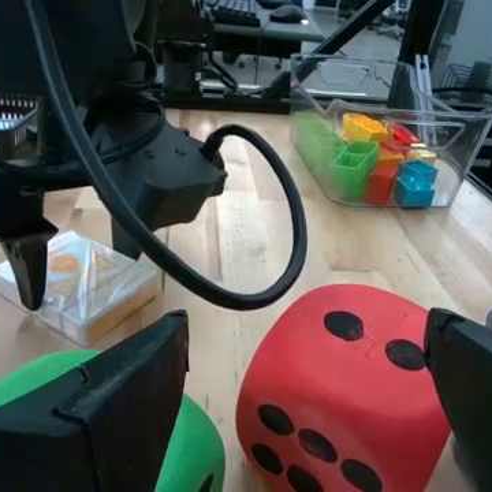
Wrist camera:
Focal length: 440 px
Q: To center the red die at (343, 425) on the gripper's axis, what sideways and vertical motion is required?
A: It's 1.6 cm right and 5.6 cm down.
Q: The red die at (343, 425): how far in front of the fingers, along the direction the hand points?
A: About 2.9 cm along the axis.
